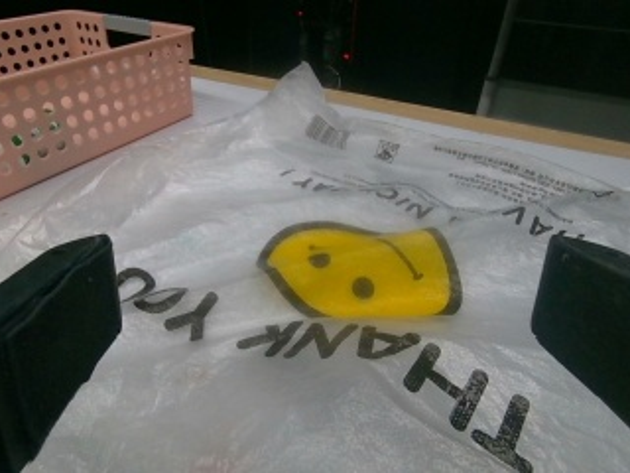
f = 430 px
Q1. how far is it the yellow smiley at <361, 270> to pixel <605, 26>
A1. My estimate is 153.4 centimetres.

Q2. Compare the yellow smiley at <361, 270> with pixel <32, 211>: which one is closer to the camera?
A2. It looks like the yellow smiley at <361, 270> is nearer.

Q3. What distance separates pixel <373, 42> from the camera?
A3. The depth is 191.4 centimetres.

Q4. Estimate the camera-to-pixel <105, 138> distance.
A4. That's 35.5 centimetres.

